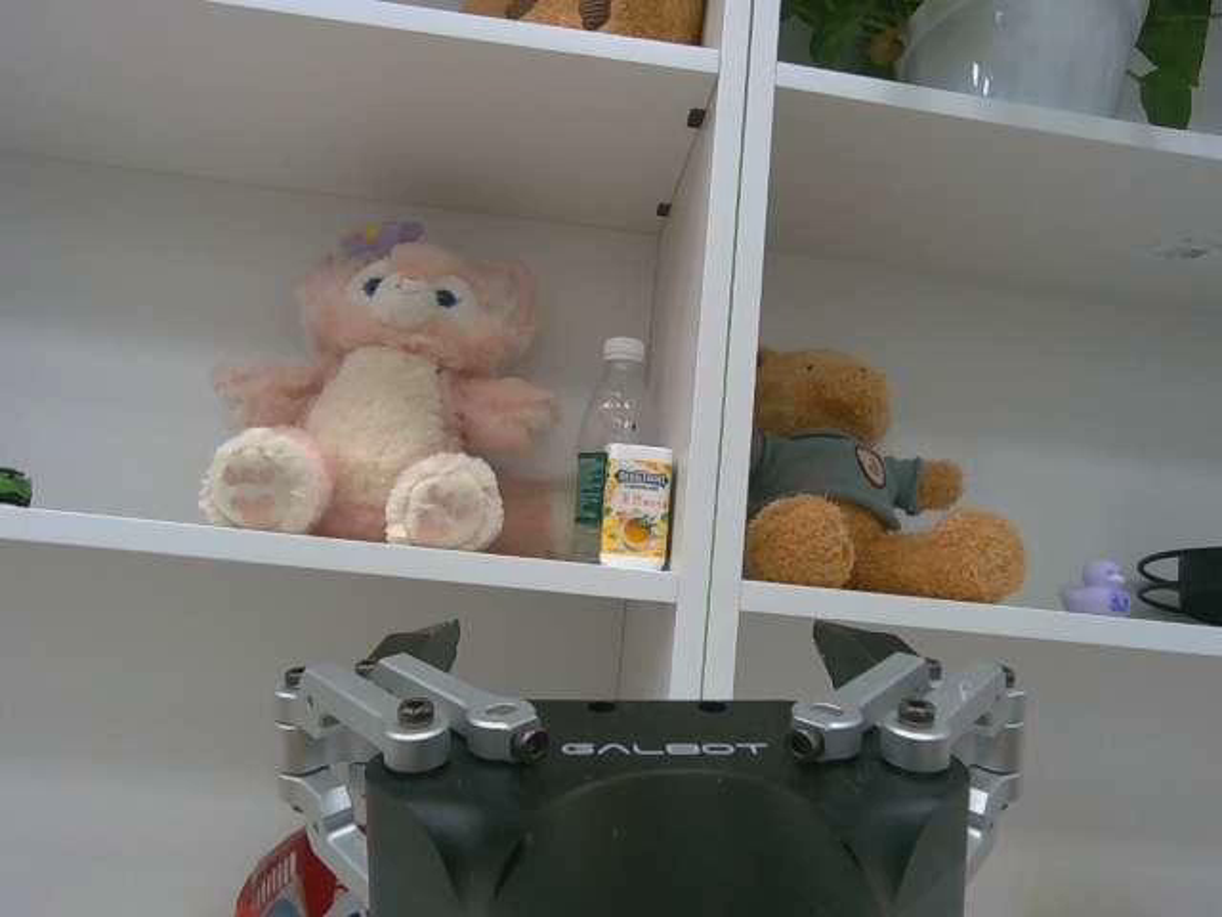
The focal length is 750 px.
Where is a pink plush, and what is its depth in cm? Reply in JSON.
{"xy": [350, 449], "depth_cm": 52.2}
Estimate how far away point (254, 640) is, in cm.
64.4
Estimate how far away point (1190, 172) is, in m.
0.54
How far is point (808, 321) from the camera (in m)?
0.73
